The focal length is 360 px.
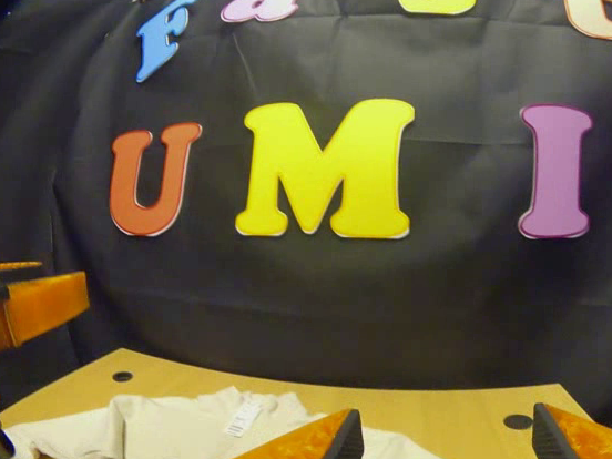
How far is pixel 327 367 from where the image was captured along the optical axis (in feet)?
2.272

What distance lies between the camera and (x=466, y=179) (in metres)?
0.606

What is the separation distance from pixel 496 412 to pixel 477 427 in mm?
61

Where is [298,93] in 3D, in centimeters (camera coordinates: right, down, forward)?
(-3.7, -32.3, 72.2)

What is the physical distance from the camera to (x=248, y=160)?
75.1 centimetres

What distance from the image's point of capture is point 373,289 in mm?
658

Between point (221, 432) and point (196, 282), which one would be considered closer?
point (221, 432)

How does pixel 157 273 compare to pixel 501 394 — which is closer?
pixel 501 394

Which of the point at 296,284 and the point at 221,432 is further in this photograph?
the point at 296,284

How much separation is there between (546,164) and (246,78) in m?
0.688

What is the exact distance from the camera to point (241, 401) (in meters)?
0.615

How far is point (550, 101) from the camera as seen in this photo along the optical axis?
0.554m

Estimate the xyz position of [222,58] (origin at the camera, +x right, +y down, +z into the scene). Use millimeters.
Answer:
(-251, -463, 780)

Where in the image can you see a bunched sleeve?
[59,437]

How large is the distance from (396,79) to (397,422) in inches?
28.81

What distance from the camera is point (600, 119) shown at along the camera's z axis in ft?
1.689

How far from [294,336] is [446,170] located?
0.481m

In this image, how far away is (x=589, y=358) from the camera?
517mm
